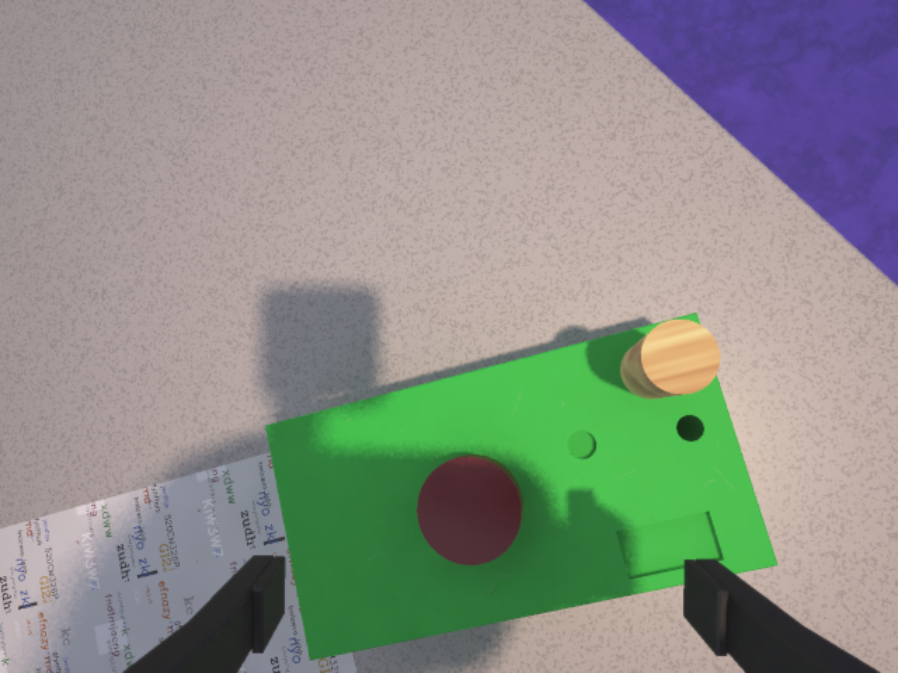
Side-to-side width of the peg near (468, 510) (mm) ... 37mm
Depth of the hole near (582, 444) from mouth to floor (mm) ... 4mm
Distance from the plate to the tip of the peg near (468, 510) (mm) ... 14mm
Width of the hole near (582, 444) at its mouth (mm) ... 10mm
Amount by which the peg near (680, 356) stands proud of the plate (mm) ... 52mm
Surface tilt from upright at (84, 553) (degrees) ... 90 deg
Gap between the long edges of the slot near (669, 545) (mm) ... 17mm
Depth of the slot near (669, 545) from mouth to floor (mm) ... 4mm
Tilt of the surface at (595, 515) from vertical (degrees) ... 90 deg
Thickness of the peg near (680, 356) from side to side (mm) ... 21mm
